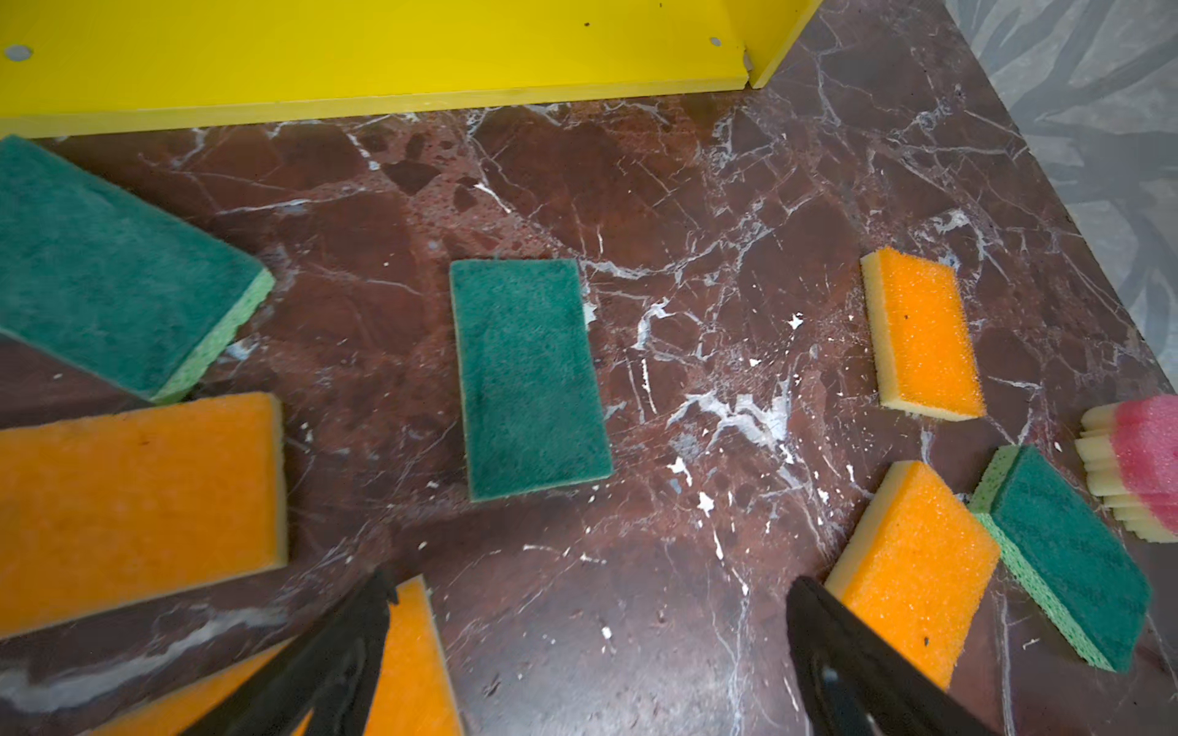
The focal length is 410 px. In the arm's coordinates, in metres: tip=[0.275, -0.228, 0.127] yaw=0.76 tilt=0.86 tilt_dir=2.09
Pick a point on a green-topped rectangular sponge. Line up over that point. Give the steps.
Green-topped rectangular sponge: at (534, 422)
Where the gripper would land: (517, 567)
Gap right in the picture: about 0.003 m
Gap up in the picture: about 0.062 m
Picture right, in the arm's axes = (cos(yaw), sin(yaw)) = (cos(0.76), sin(0.76)) = (0.725, 0.689)
Picture up, in the arm's axes = (-sin(yaw), cos(yaw)) = (-0.689, 0.725)
Move = gap right * picture right + gap up * picture up = 0.003 * (0.725, 0.689) + 0.062 * (-0.689, 0.725) = (-0.041, 0.047) m
Target = tip + move = (0.275, -0.228) + (-0.041, 0.047) = (0.234, -0.181) m
Distance to move = sqrt((-0.041)^2 + 0.047^2) = 0.062 m
Lined up to begin with (within 0.02 m)? 0.062 >= 0.02, so no
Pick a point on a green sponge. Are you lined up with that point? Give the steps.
Green sponge: at (1074, 565)
Where the gripper would land: (517, 567)
Gap right in the picture: about 0.355 m
Gap up in the picture: about -0.007 m
Picture right, in the arm's axes = (cos(yaw), sin(yaw)) = (cos(0.76), sin(0.76)) = (0.725, 0.689)
Picture up, in the arm's axes = (-sin(yaw), cos(yaw)) = (-0.689, 0.725)
Move = gap right * picture right + gap up * picture up = 0.355 * (0.725, 0.689) + (-0.007) * (-0.689, 0.725) = (0.262, 0.240) m
Target = tip + move = (0.275, -0.228) + (0.262, 0.240) = (0.537, 0.012) m
Distance to move = sqrt(0.262^2 + 0.240^2) = 0.355 m
Lined up (within 0.02 m)? 0.355 >= 0.02, so no
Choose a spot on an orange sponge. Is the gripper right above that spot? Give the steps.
Orange sponge: at (914, 568)
Where the gripper would land: (517, 567)
Gap right in the picture: about 0.223 m
Gap up in the picture: about -0.005 m
Picture right, in the arm's axes = (cos(yaw), sin(yaw)) = (cos(0.76), sin(0.76)) = (0.725, 0.689)
Picture up, in the arm's axes = (-sin(yaw), cos(yaw)) = (-0.689, 0.725)
Move = gap right * picture right + gap up * picture up = 0.223 * (0.725, 0.689) + (-0.005) * (-0.689, 0.725) = (0.165, 0.150) m
Target = tip + move = (0.275, -0.228) + (0.165, 0.150) = (0.440, -0.078) m
Distance to move = sqrt(0.165^2 + 0.150^2) = 0.223 m
Lined up (within 0.02 m)? 0.223 >= 0.02, so no
